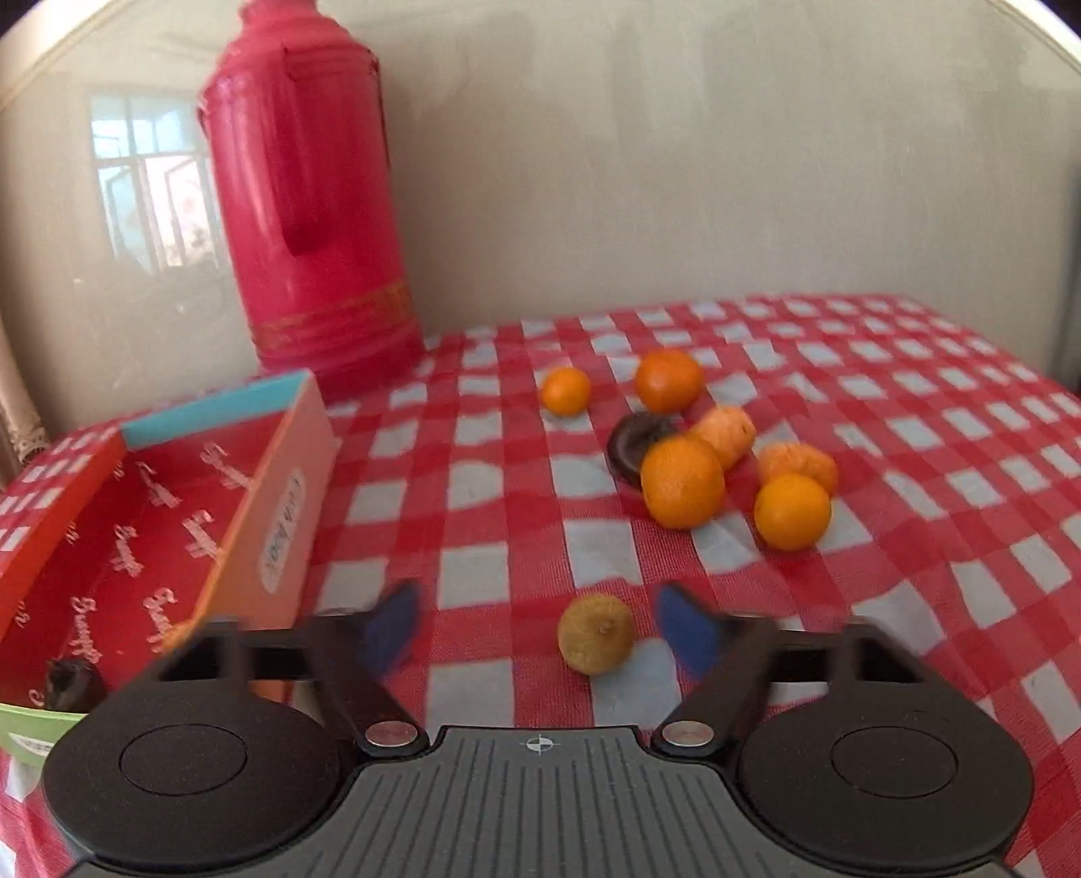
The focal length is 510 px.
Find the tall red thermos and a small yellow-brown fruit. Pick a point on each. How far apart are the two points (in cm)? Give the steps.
Tall red thermos: pixel (311, 203), depth ≈ 28.7 cm
Small yellow-brown fruit: pixel (595, 633), depth ≈ 15.4 cm
Gap in the image plane ≈ 29.1 cm
Depth gap = 28.7 − 15.4 = 13.3 cm
Total distance = √(gap in the image plane² + depth gap²) = √(29.1² + 13.3²) = 32.0 cm
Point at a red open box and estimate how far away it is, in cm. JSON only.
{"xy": [169, 514], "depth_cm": 26.6}
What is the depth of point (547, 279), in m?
0.490
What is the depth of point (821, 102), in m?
0.390
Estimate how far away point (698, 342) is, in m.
0.392
